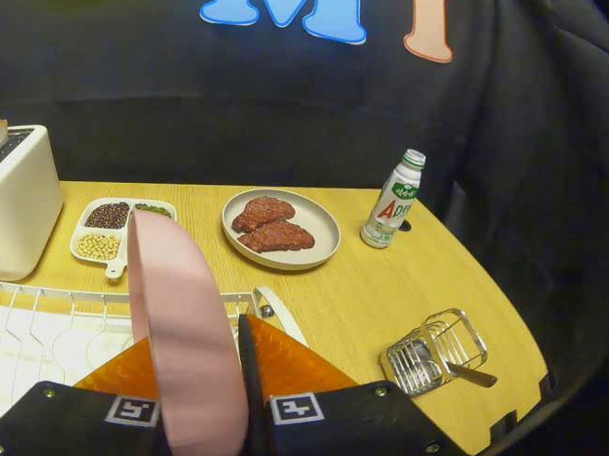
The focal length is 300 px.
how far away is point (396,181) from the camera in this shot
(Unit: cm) 50
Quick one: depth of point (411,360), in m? 0.32
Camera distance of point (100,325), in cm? 28
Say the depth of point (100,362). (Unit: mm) 239
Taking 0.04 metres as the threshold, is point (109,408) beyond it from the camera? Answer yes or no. Yes.
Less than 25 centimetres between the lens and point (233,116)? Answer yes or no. No.
